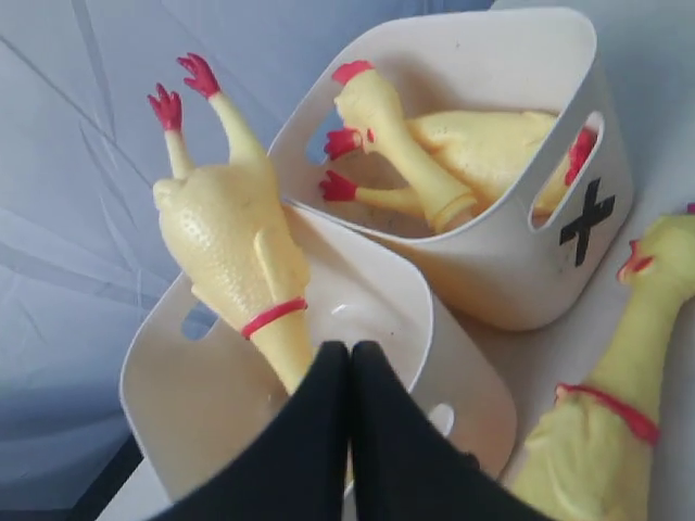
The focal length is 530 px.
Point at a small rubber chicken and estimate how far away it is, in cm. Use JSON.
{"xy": [223, 223], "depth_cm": 35.2}
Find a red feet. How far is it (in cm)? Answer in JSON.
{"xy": [203, 81], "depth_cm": 42.0}
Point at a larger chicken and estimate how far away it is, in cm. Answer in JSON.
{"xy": [481, 149], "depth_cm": 40.5}
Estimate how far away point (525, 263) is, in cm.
31.8
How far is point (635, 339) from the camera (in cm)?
30.1
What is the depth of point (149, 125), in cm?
57.7
